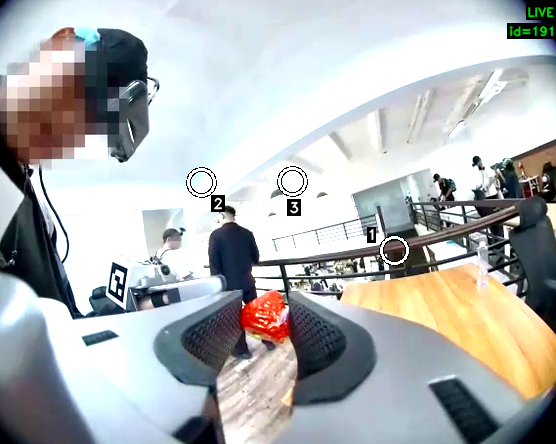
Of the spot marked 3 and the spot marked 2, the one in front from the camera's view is the spot marked 2.
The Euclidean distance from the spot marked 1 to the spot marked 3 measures 14.5 feet.
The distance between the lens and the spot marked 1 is 2.9 feet.
